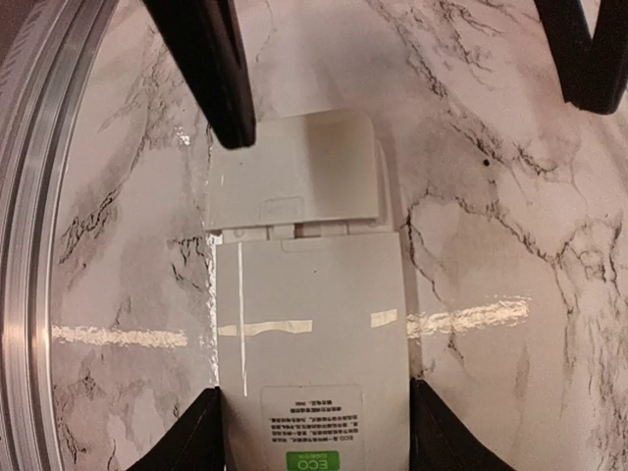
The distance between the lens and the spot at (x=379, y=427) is 81 mm.
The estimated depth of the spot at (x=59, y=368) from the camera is 111 mm.
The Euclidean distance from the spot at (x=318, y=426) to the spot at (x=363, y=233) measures 56 mm.
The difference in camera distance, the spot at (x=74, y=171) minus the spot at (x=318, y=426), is 53 mm.
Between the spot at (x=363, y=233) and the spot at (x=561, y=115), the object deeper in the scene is the spot at (x=561, y=115).
